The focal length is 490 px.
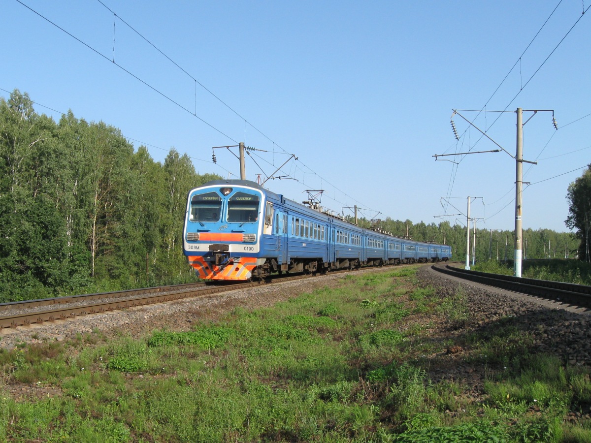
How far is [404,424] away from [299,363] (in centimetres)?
329

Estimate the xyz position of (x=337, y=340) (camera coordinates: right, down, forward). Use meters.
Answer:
(0.86, 2.43, 10.08)

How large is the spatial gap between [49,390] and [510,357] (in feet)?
18.7

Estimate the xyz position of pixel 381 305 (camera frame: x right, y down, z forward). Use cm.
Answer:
(255, 249, 1468)

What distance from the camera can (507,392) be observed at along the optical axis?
16.5 ft

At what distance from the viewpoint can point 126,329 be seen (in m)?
9.03

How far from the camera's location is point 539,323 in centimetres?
745

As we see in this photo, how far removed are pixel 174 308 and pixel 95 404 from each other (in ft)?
18.8

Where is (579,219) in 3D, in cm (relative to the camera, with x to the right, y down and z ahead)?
(3708, -22, 6450)

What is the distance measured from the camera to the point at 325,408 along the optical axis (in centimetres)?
556

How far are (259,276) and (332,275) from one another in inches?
406

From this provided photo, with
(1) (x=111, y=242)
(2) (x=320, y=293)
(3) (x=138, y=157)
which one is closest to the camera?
(2) (x=320, y=293)

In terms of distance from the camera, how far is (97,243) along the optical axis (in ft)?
126

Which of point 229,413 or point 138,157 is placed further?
point 138,157

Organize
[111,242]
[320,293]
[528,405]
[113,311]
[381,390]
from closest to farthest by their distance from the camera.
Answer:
[528,405], [381,390], [113,311], [320,293], [111,242]

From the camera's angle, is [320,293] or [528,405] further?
[320,293]

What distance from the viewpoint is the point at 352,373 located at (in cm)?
704

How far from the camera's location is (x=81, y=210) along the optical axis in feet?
112

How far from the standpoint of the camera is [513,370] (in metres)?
5.87

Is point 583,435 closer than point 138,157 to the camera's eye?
Yes

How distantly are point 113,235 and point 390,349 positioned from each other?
34.9m

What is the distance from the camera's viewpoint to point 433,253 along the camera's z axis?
241 ft

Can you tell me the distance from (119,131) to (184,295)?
116ft
